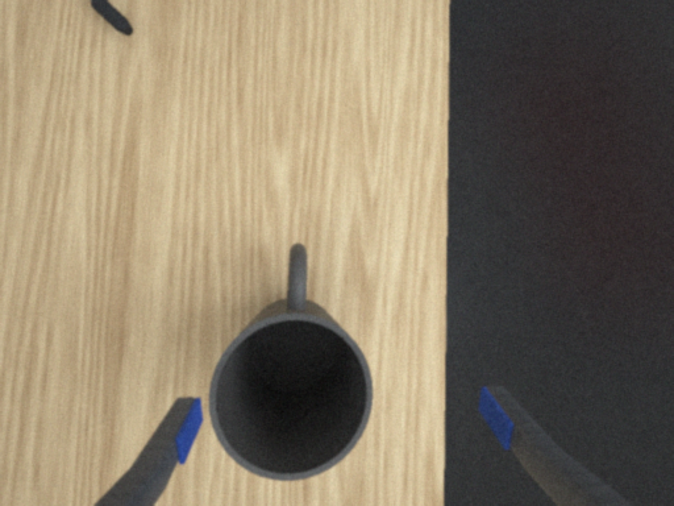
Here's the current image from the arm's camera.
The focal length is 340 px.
Input: Camera distance of the plug near (x=112, y=16), in inches? A rough figure will do. Reply in plain English.
Output: Around 10 inches.
Input: Any idea how far the spot at pixel (x=166, y=365) is from the plug near (x=112, y=16), in inches? A rough figure will do. Reply in plain English.
Output: The distance is about 10 inches.
Input: Find the distance between the spot at pixel (x=155, y=104) and the camera. Report lengths in inches. A rough figure will do. Reply in plain English.
Output: It's roughly 10 inches from the lens.
